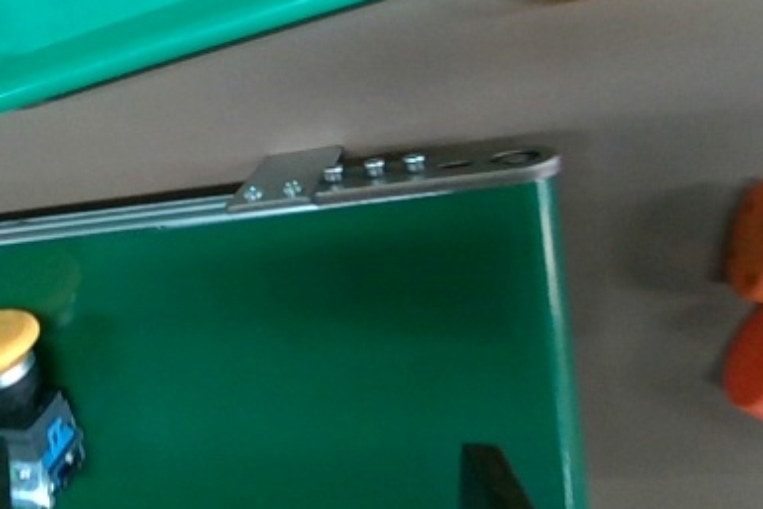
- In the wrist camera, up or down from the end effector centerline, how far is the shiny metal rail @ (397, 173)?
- 0.051 metres up
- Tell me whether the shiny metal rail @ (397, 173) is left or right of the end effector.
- Right
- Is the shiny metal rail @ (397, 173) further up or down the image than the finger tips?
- Up
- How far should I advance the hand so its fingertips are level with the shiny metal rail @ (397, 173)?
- 0.110 metres
